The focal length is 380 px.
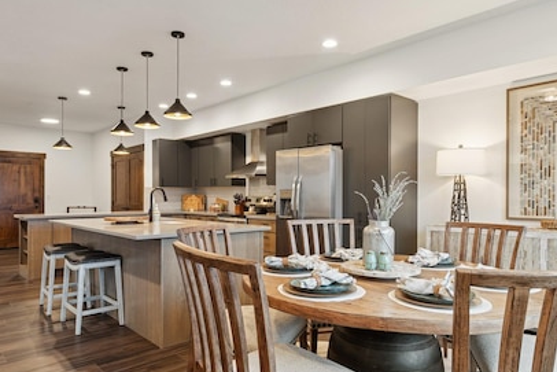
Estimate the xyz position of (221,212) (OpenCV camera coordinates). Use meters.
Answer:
(-1.04, 0.48, 7.01)

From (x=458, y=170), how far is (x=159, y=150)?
5284mm

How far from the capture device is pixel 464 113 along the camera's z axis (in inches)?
157

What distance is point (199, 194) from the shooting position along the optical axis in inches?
306

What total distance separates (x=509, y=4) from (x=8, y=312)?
5176 millimetres

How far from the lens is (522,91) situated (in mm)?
3614

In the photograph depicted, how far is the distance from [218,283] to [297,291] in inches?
18.1

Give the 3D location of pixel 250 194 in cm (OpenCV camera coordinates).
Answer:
(-49, 15, 674)

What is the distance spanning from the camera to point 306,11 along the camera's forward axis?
123 inches

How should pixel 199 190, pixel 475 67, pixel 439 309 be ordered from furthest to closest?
pixel 199 190
pixel 475 67
pixel 439 309

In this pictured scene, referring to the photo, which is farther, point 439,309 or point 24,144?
point 24,144

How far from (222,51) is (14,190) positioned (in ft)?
22.4

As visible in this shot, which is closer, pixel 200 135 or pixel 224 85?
pixel 224 85

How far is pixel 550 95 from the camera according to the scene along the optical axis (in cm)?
344

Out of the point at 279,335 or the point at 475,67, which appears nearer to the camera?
the point at 279,335

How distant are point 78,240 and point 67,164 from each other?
5.22 m

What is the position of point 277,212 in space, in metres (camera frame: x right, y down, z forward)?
(-0.01, 0.35, 5.05)

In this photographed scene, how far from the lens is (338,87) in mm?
4482

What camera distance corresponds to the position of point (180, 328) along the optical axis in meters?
3.05

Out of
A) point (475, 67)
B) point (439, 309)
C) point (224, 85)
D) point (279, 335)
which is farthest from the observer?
point (224, 85)

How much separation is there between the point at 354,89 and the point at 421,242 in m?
1.86

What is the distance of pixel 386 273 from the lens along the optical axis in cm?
179

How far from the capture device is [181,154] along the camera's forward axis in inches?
292
